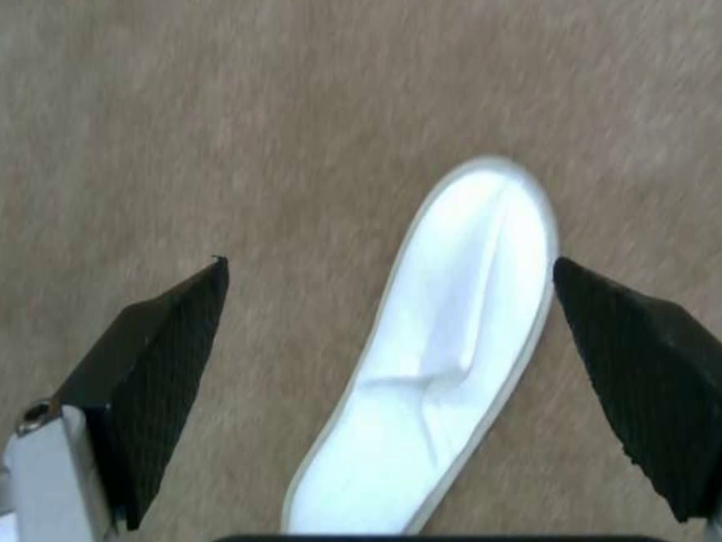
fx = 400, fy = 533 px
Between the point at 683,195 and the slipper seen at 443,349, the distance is 21.2 cm.
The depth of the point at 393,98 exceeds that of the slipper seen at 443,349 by 9.0 cm.
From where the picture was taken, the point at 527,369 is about 32.9 cm away.
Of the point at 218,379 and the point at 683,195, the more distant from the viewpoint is the point at 218,379.
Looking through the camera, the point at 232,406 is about 41.5 cm away.
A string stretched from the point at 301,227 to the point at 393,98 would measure 14.2 cm.
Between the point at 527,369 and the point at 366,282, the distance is 15.6 cm.
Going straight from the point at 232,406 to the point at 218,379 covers 2.8 cm.
